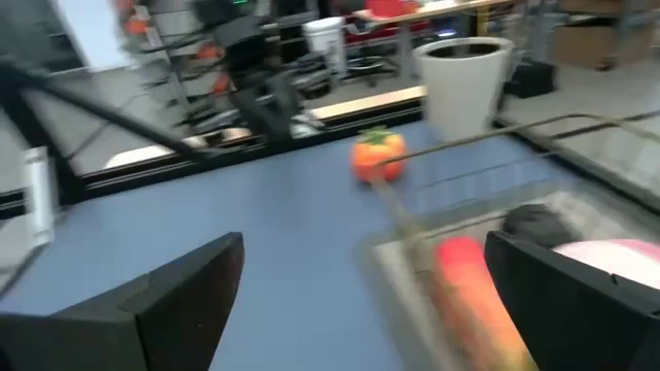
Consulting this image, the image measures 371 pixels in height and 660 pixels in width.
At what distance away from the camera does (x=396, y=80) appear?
125.18 inches

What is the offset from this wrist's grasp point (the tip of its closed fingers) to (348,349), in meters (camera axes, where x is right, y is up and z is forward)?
(0.003, -0.119, 0.170)

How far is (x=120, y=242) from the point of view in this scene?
1.466ft

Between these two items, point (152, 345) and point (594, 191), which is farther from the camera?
point (594, 191)

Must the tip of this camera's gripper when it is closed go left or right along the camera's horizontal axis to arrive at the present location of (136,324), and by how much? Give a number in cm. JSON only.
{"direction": "left", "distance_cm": 4.5}

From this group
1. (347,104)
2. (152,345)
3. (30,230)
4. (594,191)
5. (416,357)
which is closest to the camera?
(152,345)

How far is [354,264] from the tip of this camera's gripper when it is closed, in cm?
25.5

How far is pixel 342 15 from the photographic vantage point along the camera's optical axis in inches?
131.38

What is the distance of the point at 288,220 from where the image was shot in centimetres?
43.2

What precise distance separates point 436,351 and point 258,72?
13.06 inches

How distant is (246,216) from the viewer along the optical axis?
17.77 inches

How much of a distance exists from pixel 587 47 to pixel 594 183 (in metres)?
3.110

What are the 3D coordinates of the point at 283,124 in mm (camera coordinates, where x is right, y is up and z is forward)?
(-52, 66, 354)

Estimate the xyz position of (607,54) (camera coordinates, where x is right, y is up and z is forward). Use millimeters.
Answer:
(2168, 1041, 2586)

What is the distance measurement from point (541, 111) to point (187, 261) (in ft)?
8.706

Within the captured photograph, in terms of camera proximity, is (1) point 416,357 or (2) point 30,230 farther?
(2) point 30,230

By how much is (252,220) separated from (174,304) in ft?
1.254

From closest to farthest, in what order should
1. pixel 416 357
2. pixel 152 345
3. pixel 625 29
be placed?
pixel 152 345
pixel 416 357
pixel 625 29

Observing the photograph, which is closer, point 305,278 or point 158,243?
point 305,278

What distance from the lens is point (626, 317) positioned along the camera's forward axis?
2.38 inches

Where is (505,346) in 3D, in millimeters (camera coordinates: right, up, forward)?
(106, -98, 201)

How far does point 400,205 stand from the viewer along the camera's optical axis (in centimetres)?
42.2

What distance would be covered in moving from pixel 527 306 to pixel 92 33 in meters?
5.128

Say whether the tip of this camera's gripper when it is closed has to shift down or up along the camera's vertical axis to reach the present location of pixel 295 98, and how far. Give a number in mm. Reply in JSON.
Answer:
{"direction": "up", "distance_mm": 121}

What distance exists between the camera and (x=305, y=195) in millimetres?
472

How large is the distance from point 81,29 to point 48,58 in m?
0.501

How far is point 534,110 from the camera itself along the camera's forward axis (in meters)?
2.265
